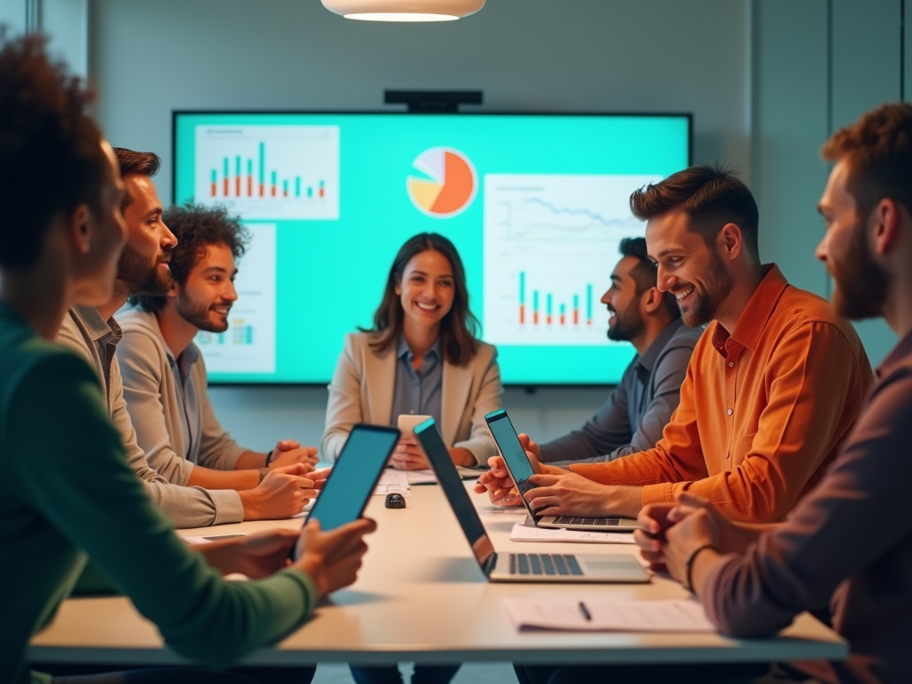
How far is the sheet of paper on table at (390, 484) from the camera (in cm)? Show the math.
Edge pixels: (374, 493), (411, 493)
Physical span ≈ 10.5 cm
Apparent span = 411 - 374 = 37 px
Focal length ≈ 1010 px
Depth = focal length × physical span / apparent span = 1010 × 10.5 / 37 = 286.6 cm
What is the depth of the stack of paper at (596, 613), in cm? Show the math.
Edge pixels: (508, 614), (706, 616)
Physical span ≈ 28.9 cm
Apparent span = √((706 - 508)² + (616 - 614)²) = 198 px
Depth = focal length × physical span / apparent span = 1010 × 28.9 / 198 = 147.4 cm
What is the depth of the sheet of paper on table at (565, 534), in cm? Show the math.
Edge pixels: (511, 531), (632, 534)
Physical span ≈ 25.2 cm
Apparent span = √((632 - 511)² + (534 - 531)²) = 121 px
Depth = focal length × physical span / apparent span = 1010 × 25.2 / 121 = 210.3 cm
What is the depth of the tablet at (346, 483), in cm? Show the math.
Edge pixels: (380, 426), (327, 530)
Physical span ≈ 18.7 cm
Apparent span = √((380 - 327)² + (530 - 426)²) = 117 px
Depth = focal length × physical span / apparent span = 1010 × 18.7 / 117 = 161.4 cm
